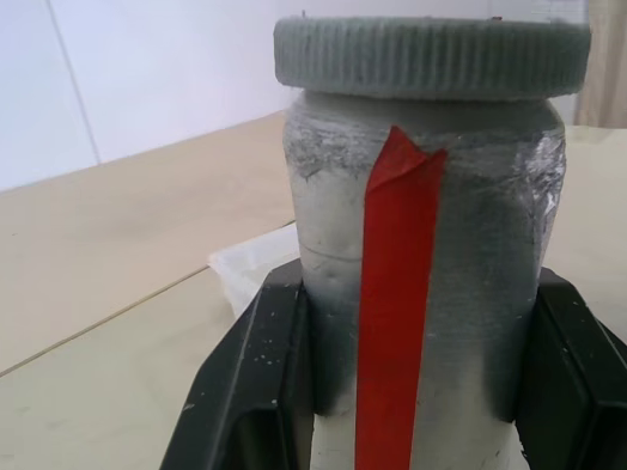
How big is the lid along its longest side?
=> Approximately 4.4 centimeters
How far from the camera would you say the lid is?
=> Approximately 5.8 centimeters
